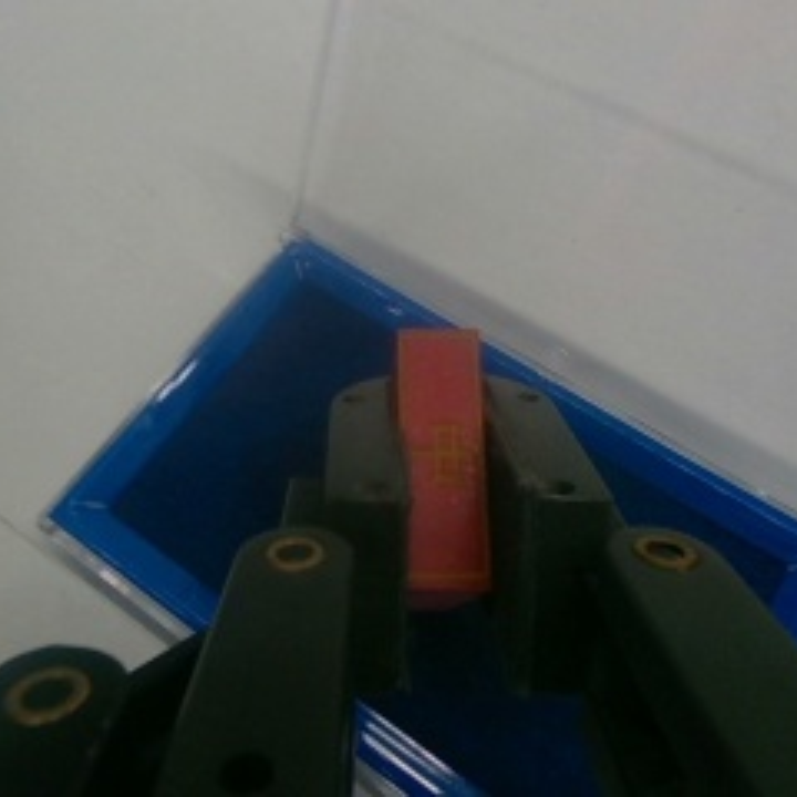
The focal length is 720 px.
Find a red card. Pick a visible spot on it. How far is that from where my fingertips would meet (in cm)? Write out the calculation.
Where the fingertips would meet: at (427, 439), depth ≈ 11.2 cm
Red card: at (443, 466), depth ≈ 9.0 cm
Ahead = object depth - fingertip depth = 9.0 - 11.2 = -2.2 cm
Right of the fingertips ≈ 0.0 cm
Down from the fingertips ≈ 0.2 cm
Straight-line distance = sqrt(ahead^2 + right^2 + down^2) = sqrt((-2.2)^2 + 0.0^2 + 0.2^2) = 2.2 cm
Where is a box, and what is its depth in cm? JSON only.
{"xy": [217, 436], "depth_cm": 15.0}
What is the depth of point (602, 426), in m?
0.147
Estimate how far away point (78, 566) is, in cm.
15.4
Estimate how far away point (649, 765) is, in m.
0.062
